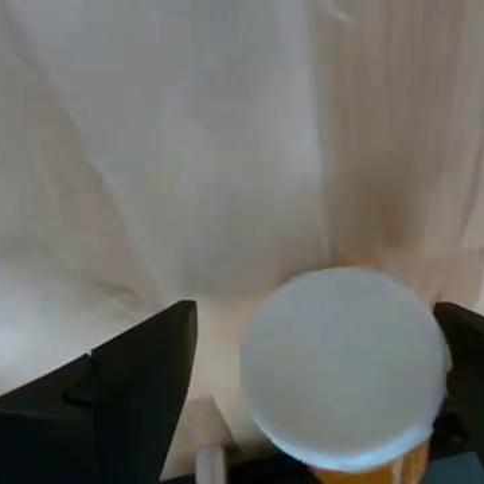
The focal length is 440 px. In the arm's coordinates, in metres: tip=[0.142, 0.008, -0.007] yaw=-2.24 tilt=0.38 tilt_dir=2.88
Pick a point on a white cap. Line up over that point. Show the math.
White cap: pixel (344, 352)
Going straight down, the gripper lands at: (317, 319)
Error right in the picture ≈ 0.000 m
Error up in the picture ≈ 0.013 m (measured in the arm's xy plane; from this camera angle, the point appears below the landing spot)
Picture right, in the arm's axes = (cos(yaw), sin(yaw)) = (cos(-2.24), sin(-2.24)) = (-0.620, -0.784)
Picture up, in the arm's axes = (-sin(yaw), cos(yaw)) = (0.784, -0.620)
Move = error right · picture right + error up · picture up = 0.000 · (-0.620, -0.784) + 0.013 · (0.784, -0.620) = (0.010, -0.008) m
New position = tip + move = (0.142, 0.008) + (0.010, -0.008) = (0.152, 0.000) m
Length of the move = √(0.010² + (-0.008)²) = 0.013 m
Already lined up (within 0.02 m)? 0.013 < 0.02, so yes
